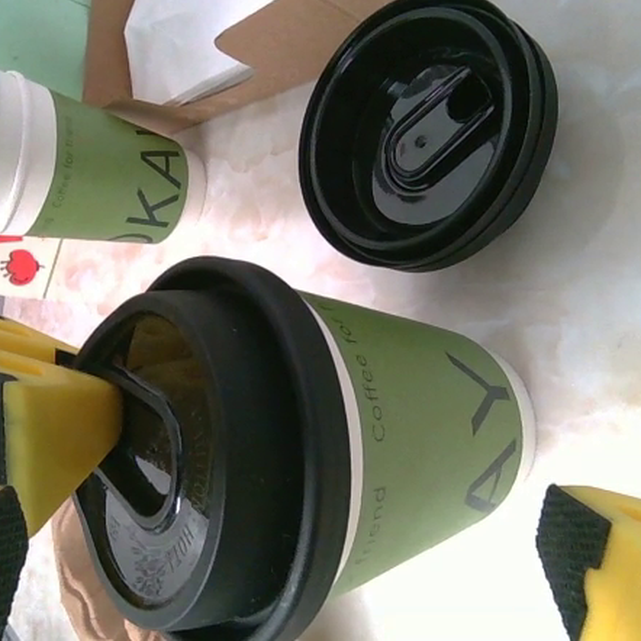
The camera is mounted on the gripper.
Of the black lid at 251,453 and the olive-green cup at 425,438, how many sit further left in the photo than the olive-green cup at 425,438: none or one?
one
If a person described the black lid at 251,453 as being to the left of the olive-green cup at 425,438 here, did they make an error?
no
